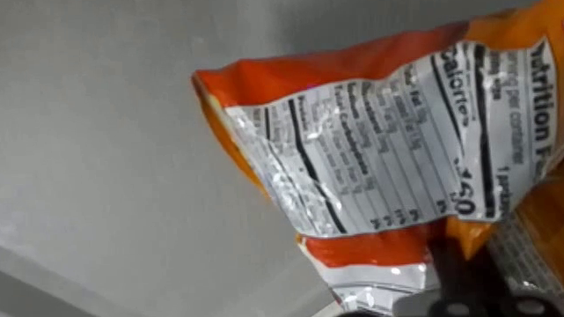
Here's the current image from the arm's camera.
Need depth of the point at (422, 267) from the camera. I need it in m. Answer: 0.154 metres, roughly.
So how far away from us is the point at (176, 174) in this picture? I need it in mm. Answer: 268 millimetres or so.
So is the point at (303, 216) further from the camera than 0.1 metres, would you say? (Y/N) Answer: Y
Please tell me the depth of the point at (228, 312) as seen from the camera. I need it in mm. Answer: Depth: 321 millimetres.
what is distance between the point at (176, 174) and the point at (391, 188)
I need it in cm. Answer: approx 13.9 centimetres
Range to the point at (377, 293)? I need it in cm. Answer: Looks like 16.3 centimetres.
